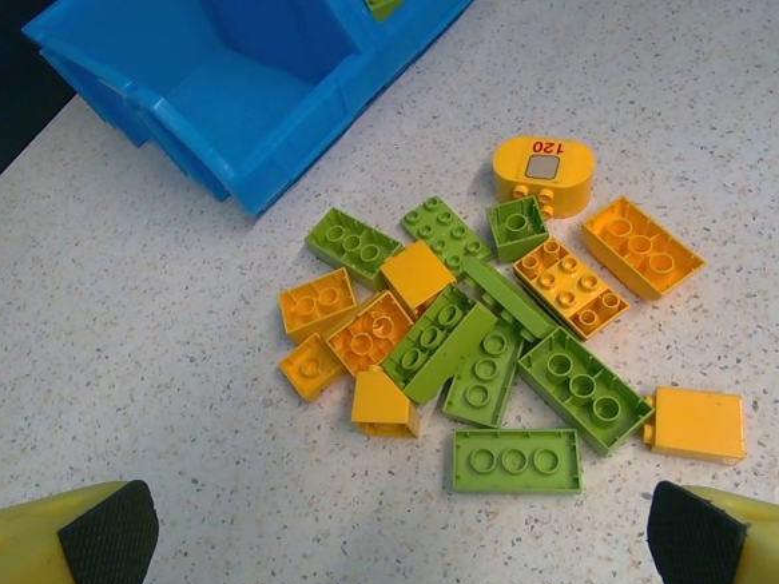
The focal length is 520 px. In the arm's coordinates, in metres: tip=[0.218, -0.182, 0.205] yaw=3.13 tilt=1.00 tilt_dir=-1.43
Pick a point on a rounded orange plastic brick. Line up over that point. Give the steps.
Rounded orange plastic brick: pixel (544, 186)
Where the gripper would land: (492, 573)
Error right in the image ≈ 0.053 m
Error up in the image ≈ 0.213 m
Image right, in the arm's axes = (cos(yaw), sin(yaw)) = (cos(3.13), sin(3.13)) = (-1.000, 0.012)
Image up, in the arm's axes = (-sin(yaw), cos(yaw)) = (-0.012, -1.000)
Move = error right × image right + error up × image up = 0.053 × (-1.000, 0.012) + 0.213 × (-0.012, -1.000) = (-0.056, -0.212) m
New position = tip + move = (0.218, -0.182) + (-0.056, -0.212) = (0.162, -0.394) m
Distance to move = √((-0.056)² + (-0.212)²) = 0.219 m
Lined up already (within 0.02 m)? 0.219 ≥ 0.02, so no
